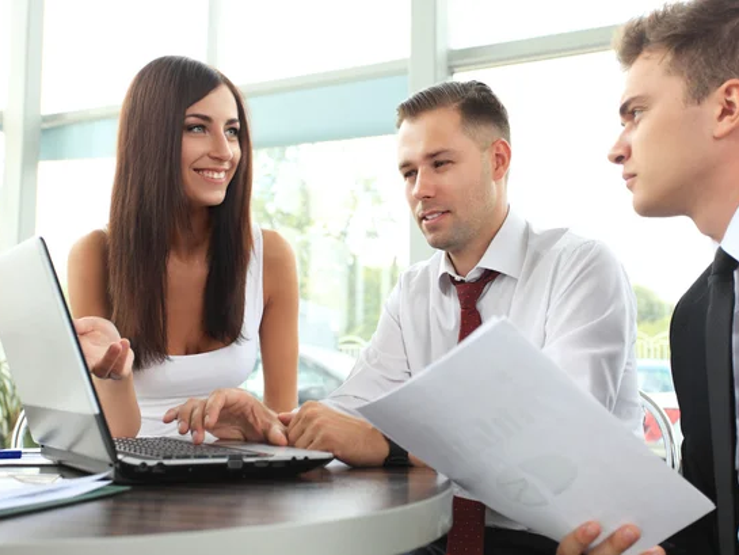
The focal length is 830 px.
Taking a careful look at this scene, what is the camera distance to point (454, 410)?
854mm

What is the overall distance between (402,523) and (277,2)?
480 cm

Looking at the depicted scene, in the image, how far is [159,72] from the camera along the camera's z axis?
2392mm

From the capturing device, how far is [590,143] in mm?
4047

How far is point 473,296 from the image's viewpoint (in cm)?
183

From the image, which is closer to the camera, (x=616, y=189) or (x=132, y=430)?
(x=132, y=430)

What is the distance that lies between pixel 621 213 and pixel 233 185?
2157 millimetres

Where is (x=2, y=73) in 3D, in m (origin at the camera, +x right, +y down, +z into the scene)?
(-2.37, -1.31, 5.34)

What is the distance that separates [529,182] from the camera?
4.19 metres

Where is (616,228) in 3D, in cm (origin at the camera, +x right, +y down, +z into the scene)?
(117, -23, 395)

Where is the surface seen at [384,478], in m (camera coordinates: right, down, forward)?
(0.02, 0.28, 1.15)

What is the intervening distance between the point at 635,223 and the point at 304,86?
2.10 m

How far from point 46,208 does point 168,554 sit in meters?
5.26

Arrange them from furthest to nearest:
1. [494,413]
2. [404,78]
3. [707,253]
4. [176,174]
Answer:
[404,78] → [707,253] → [176,174] → [494,413]

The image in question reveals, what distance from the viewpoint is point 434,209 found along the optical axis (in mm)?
2030

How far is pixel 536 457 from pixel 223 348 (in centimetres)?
157

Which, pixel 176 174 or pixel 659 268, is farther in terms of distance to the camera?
pixel 659 268

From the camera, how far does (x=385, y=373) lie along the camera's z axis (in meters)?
1.87

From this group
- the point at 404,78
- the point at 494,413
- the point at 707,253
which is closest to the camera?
the point at 494,413

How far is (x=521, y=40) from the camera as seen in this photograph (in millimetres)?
4222

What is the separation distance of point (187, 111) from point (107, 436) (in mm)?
1621

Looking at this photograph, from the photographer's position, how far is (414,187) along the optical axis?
209cm

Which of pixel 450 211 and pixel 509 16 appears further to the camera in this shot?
pixel 509 16
